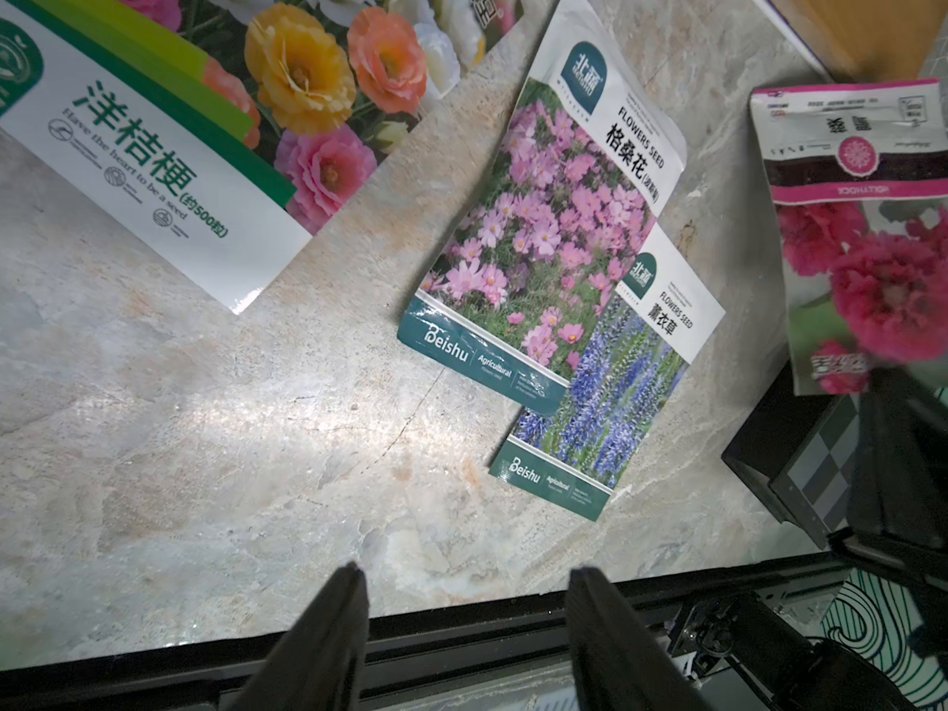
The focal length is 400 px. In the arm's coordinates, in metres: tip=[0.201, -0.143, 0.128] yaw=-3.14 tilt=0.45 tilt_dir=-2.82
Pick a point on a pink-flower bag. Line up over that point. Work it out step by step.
Pink-flower bag: at (879, 265)
Going straight down, the gripper lands at: (367, 393)
Offset right in the image ≈ 0.281 m
Offset up in the image ≈ 0.053 m
Image right, in the arm's axes = (cos(yaw), sin(yaw)) = (cos(-3.14), sin(-3.14)) = (-1.000, -0.002)
Image up, in the arm's axes = (-sin(yaw), cos(yaw)) = (0.002, -1.000)
Move = offset right × image right + offset up × image up = 0.281 × (-1.000, -0.002) + 0.053 × (0.002, -1.000) = (-0.281, -0.054) m
New position = tip + move = (0.201, -0.143) + (-0.281, -0.054) = (-0.080, -0.197) m
Distance to move = √((-0.281)² + (-0.054)²) = 0.286 m
Lined up before the move (within 0.02 m)? 0.286 ≥ 0.02, so no
